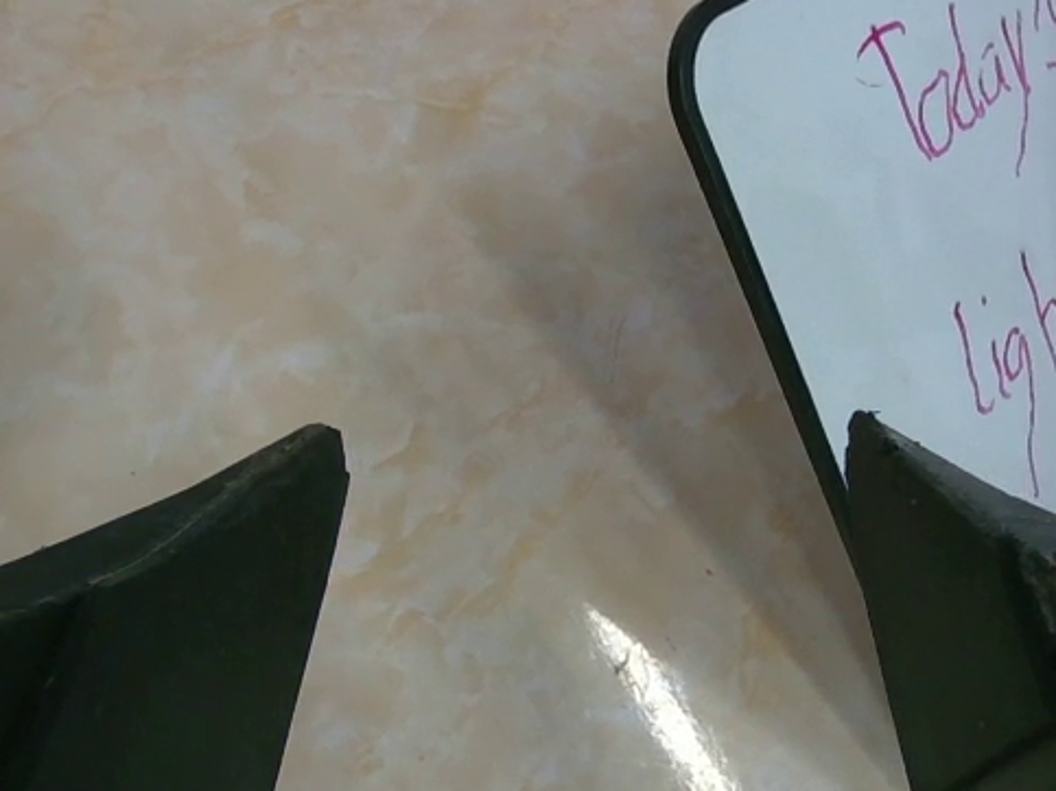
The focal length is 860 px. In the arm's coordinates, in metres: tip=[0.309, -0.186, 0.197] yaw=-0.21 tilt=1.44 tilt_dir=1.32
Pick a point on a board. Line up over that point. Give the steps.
Board: at (974, 123)
Spot straight below the gripper: (450, 653)
Offset right in the image ≈ 0.140 m
Offset up in the image ≈ 0.147 m
Image right, in the arm's axes = (cos(yaw), sin(yaw)) = (cos(-0.21), sin(-0.21)) = (0.978, -0.208)
Image up, in the arm's axes = (-sin(yaw), cos(yaw)) = (0.208, 0.978)
Move = offset right × image right + offset up × image up = 0.140 × (0.978, -0.208) + 0.147 × (0.208, 0.978) = (0.167, 0.115) m
Target = tip + move = (0.309, -0.186) + (0.167, 0.115) = (0.476, -0.071) m
Distance to move = √(0.167² + 0.115²) = 0.203 m
Lined up before moving (within 0.02 m)? 0.203 ≥ 0.02, so no
